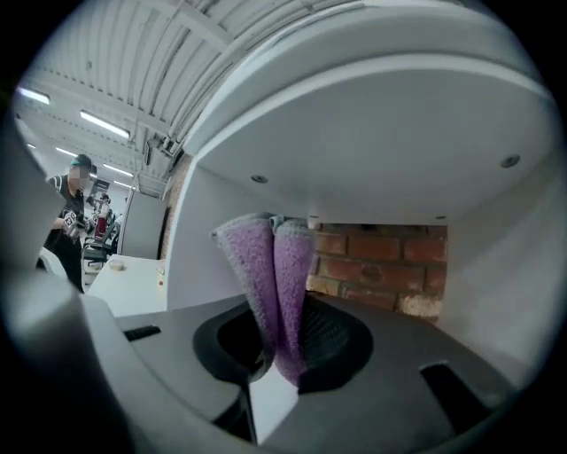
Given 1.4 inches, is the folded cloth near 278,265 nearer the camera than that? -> no
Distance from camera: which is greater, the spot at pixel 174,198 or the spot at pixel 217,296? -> spot at pixel 174,198
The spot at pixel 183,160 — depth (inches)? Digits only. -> 73.6
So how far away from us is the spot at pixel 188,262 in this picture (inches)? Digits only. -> 3.7
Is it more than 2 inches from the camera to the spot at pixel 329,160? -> yes
